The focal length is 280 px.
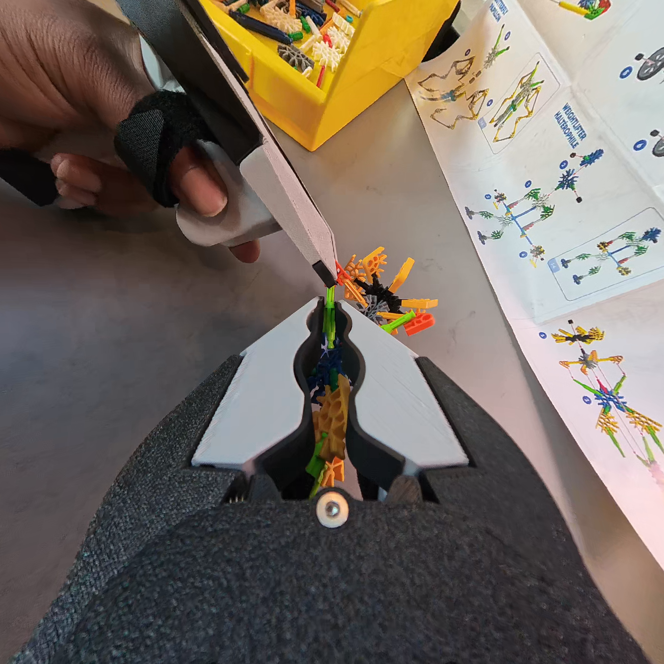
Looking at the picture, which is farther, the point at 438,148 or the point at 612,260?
the point at 438,148

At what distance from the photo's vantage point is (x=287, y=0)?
1.002 ft

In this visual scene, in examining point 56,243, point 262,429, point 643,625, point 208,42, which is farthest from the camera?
point 643,625

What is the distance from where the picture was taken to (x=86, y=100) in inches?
4.25

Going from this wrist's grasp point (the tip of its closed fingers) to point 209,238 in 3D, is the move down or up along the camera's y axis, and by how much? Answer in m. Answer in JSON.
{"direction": "up", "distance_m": 0.030}

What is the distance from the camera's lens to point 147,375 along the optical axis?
14.9 centimetres

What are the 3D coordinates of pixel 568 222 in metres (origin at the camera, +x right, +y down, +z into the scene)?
(0.217, -0.101, 0.256)

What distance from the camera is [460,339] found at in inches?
8.99

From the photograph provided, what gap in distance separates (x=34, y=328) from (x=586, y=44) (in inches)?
17.47

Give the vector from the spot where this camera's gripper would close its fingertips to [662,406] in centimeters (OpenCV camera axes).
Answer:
(25.6, 7.2, 6.4)

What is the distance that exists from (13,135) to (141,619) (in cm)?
18.4

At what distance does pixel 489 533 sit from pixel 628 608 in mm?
272

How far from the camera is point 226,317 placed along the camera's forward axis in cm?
17.4

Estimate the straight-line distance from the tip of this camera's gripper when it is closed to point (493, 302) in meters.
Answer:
0.182

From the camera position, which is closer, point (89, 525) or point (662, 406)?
point (89, 525)

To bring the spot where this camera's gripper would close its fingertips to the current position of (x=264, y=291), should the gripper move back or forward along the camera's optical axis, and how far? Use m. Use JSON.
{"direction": "forward", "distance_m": 0.035}

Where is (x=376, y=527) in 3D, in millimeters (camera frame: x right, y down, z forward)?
(8, 35, 49)

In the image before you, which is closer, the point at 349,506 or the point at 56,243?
the point at 349,506

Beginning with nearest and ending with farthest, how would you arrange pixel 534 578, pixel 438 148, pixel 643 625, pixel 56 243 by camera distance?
pixel 534 578
pixel 56 243
pixel 643 625
pixel 438 148

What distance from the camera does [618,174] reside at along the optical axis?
0.733 ft

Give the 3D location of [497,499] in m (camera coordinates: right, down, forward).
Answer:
(0.034, 0.034, 0.057)

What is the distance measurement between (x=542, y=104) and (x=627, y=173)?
11.1 centimetres

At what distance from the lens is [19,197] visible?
0.524 ft

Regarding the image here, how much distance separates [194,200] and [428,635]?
14.4 centimetres

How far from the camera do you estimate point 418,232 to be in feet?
0.849

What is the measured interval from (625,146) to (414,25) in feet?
0.651

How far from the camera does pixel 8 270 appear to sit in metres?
0.145
